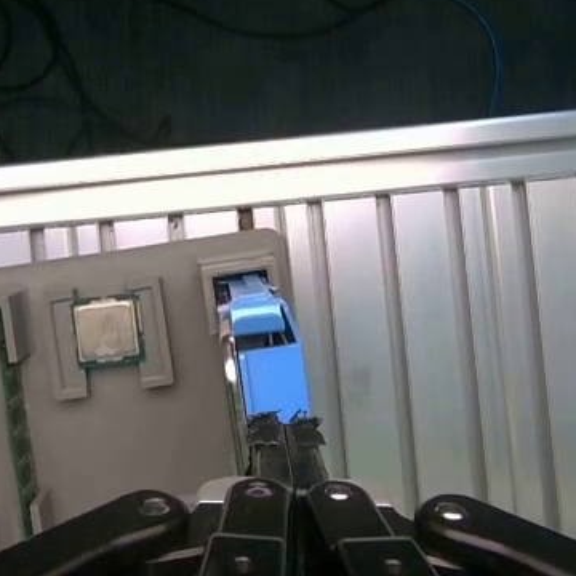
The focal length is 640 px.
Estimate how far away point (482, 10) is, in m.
1.18
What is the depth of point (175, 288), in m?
0.35
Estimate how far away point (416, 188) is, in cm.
36.3
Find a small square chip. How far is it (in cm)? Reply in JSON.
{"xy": [106, 322], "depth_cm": 33.9}
